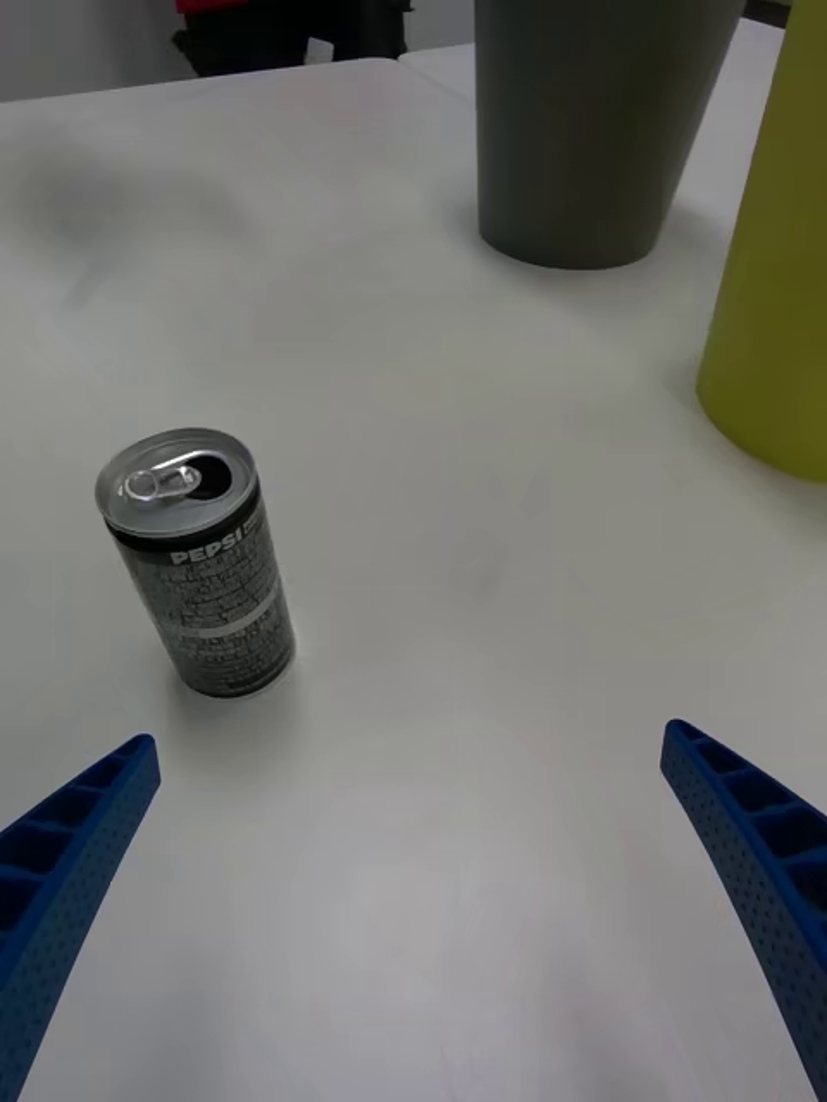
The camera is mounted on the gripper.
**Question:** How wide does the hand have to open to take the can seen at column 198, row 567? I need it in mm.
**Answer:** about 49 mm

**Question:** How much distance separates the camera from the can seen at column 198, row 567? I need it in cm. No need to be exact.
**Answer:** about 22 cm

